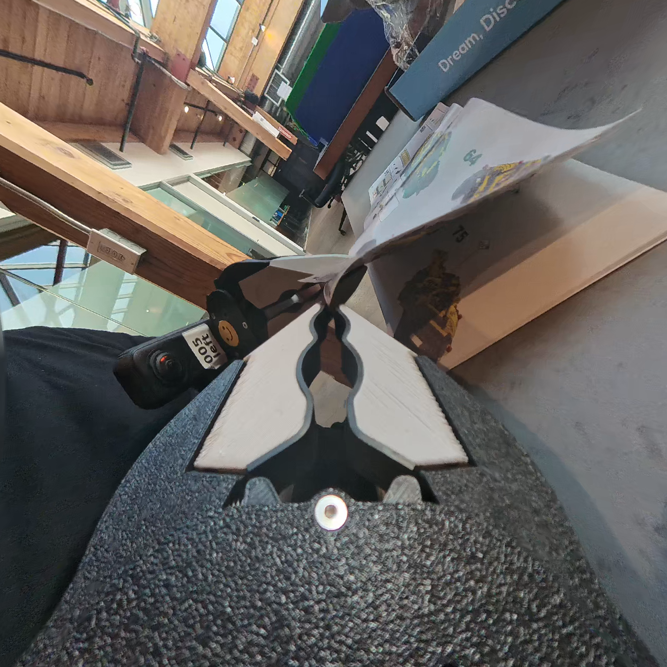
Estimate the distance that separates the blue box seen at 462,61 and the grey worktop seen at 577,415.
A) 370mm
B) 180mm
A

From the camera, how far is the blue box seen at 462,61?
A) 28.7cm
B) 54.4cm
A

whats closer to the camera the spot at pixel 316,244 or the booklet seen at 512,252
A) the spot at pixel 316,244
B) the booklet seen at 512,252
B

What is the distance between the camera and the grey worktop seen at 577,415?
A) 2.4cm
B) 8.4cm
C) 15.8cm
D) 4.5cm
B

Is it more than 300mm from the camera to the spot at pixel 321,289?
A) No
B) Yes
A

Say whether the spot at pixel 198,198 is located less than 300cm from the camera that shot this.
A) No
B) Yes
A

